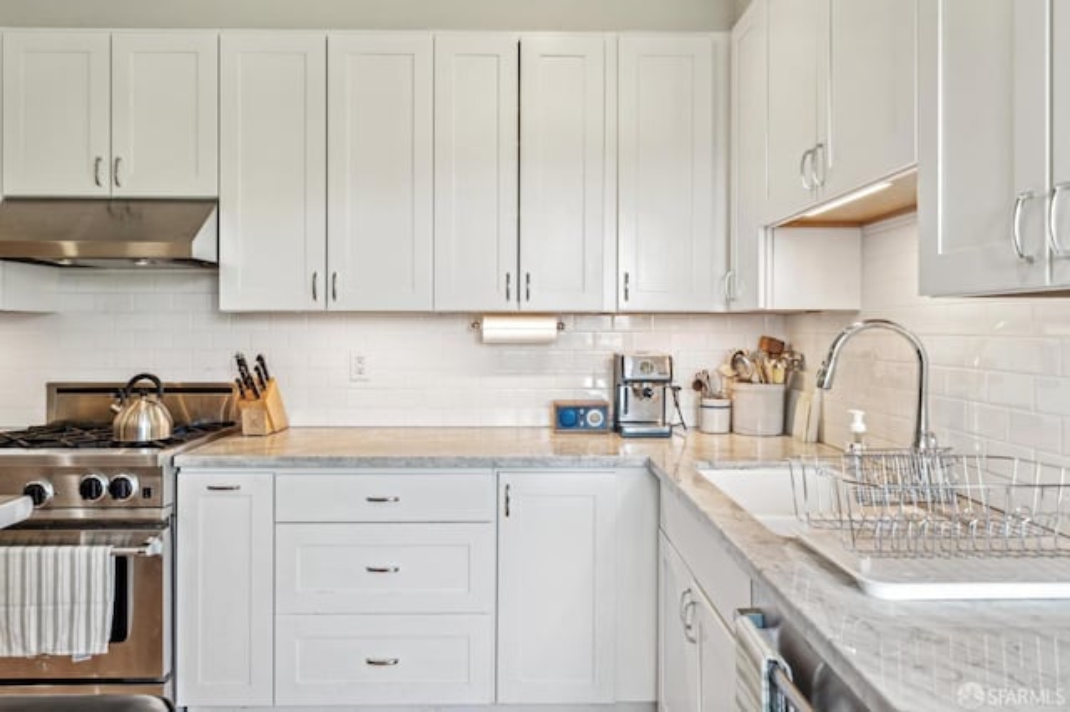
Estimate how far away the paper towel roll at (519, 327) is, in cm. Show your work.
Edges: (479, 329), (560, 329)
Actual span ≈ 31.1 cm
Span in pixels = 560 − 479 = 81 px
Focal length ≈ 790 px
Depth = focal length × actual span ÷ span in pixels = 790 × 31.1 ÷ 81 = 303.3 cm
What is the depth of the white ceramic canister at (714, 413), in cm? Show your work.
Edges: (714, 398), (714, 434)
Actual span ≈ 13.9 cm
Span in pixels = 434 − 398 = 36 px
Depth = focal length × actual span ÷ span in pixels = 790 × 13.9 ÷ 36 = 305.0 cm
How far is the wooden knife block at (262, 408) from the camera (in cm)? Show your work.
Edges: (269, 378), (269, 435)
Actual span ≈ 21.0 cm
Span in pixels = 435 − 378 = 57 px
Depth = focal length × actual span ÷ span in pixels = 790 × 21.0 ÷ 57 = 291.1 cm
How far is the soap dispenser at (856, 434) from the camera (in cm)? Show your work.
Edges: (857, 409), (858, 454)
Actual span ≈ 12.0 cm
Span in pixels = √((858 − 857)² + (454 − 409)²) = 45 px
Depth = focal length × actual span ÷ span in pixels = 790 × 12.0 ÷ 45 = 210.7 cm
